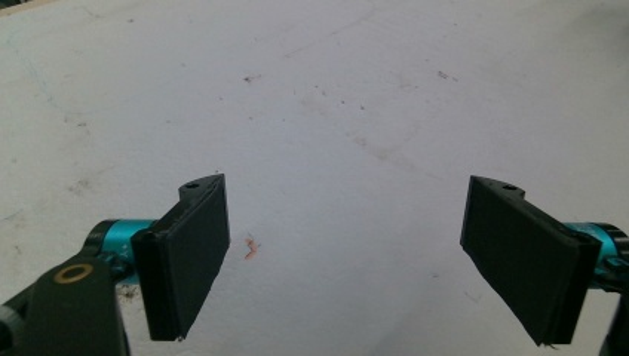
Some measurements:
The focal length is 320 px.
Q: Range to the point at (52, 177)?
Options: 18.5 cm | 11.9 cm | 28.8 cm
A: 18.5 cm
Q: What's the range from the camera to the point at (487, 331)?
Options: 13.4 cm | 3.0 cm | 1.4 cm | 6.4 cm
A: 13.4 cm
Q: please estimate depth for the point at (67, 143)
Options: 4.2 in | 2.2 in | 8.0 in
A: 8.0 in
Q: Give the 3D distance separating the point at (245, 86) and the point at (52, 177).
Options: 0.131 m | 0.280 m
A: 0.131 m
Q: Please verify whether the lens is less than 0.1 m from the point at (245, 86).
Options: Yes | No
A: No
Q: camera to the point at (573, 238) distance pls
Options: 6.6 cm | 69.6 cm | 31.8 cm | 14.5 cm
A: 6.6 cm
